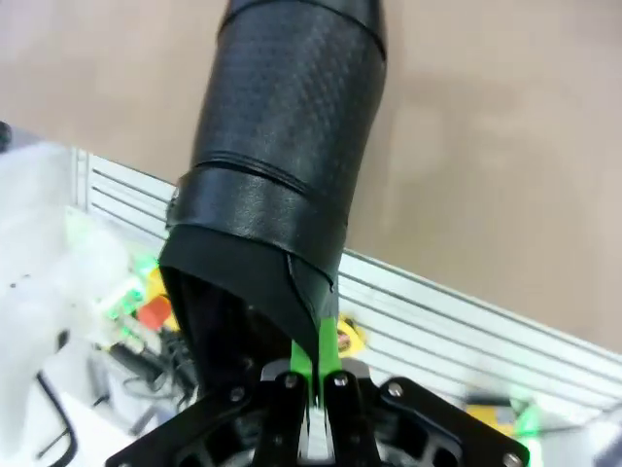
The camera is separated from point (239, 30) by 134mm.
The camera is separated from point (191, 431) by 84mm.
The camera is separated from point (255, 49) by 128mm.
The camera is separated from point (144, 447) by 76mm.
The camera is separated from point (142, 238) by 510mm.
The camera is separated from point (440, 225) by 235mm.
